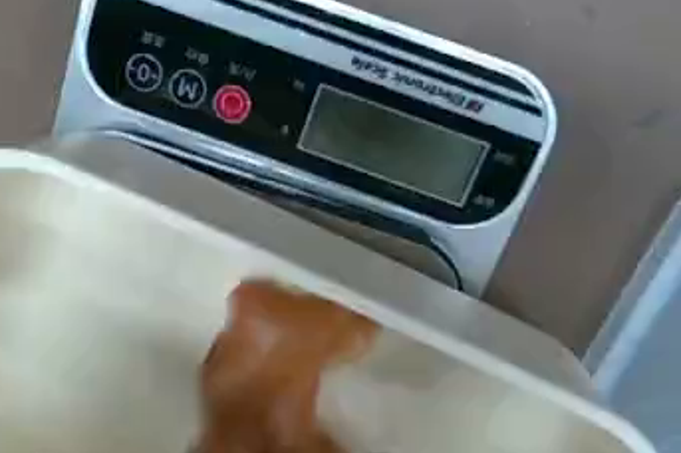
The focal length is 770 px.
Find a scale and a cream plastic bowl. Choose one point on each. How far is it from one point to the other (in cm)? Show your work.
Scale: at (404, 138), depth: about 23.3 cm
Cream plastic bowl: at (60, 281), depth: about 25.1 cm
Gap across the image: about 11.7 cm
Depth gap = 25.1 - 23.3 = 1.8 cm
Distance = sqrt(gap across the image^2 + depth gap^2) = sqrt(11.7^2 + 1.8^2) = 11.8 cm
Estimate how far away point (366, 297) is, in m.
0.173
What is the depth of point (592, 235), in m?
0.254
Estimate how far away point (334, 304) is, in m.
0.212
